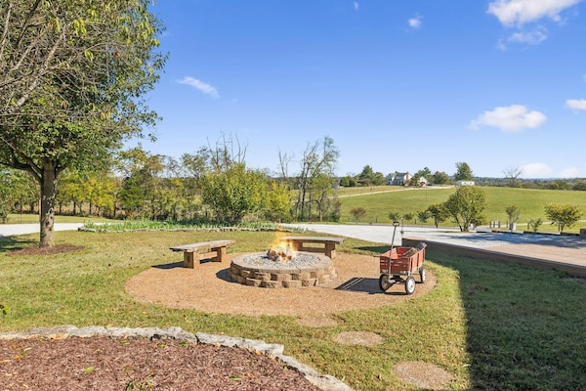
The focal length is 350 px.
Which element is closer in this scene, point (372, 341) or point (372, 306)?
point (372, 341)

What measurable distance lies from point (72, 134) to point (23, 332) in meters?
7.94

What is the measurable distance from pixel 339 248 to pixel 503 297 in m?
6.80

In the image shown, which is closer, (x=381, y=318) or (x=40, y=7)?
(x=40, y=7)

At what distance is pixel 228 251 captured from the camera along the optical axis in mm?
13013

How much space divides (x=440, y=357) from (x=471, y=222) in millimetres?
27625

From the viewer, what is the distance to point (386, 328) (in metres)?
5.51

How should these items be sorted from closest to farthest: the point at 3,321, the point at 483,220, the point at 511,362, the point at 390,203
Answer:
the point at 511,362 → the point at 3,321 → the point at 483,220 → the point at 390,203

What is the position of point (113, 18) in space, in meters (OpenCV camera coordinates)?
(-2.49, -2.46, 4.89)

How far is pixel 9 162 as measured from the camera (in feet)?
37.4

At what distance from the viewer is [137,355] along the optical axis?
12.9 ft

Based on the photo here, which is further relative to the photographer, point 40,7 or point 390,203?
point 390,203

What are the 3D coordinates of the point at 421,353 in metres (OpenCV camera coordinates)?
(1.69, 2.07, 4.67)

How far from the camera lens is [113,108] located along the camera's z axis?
9864mm

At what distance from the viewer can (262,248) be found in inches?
532

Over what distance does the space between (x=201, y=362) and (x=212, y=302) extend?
3049 millimetres

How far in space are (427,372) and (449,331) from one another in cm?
146

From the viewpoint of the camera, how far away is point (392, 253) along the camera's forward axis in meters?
7.96

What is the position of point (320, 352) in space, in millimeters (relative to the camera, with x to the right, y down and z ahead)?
(360, 2040, 4597)

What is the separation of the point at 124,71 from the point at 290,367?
9.87m

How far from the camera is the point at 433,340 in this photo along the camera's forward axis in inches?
200

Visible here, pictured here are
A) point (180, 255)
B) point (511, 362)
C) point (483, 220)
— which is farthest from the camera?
point (483, 220)

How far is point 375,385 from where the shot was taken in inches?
151
